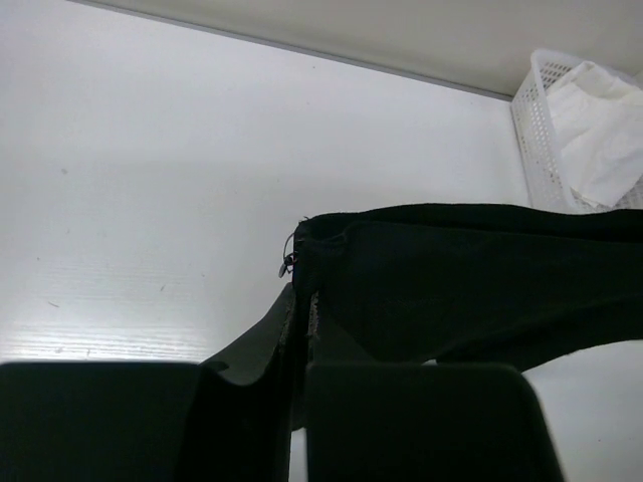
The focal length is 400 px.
> the camera and point 122,122 less than 32cm apart?
A) No
B) Yes
A)
> the camera and point 356,77 less than 40cm apart?
A) Yes
B) No
B)
> the camera and point 318,89 less than 100cm apart?
A) Yes
B) No
A)
> the camera and point 536,109 less than 50cm apart?
A) Yes
B) No
B)
> the camera and point 77,242 less than 90cm apart?
A) Yes
B) No
A)
> the camera and point 66,162 less than 30cm apart?
A) No
B) Yes
A)
> distance camera point 586,43
A) 13.5cm
B) 40.5cm
C) 70.2cm
D) 23.4cm
C)
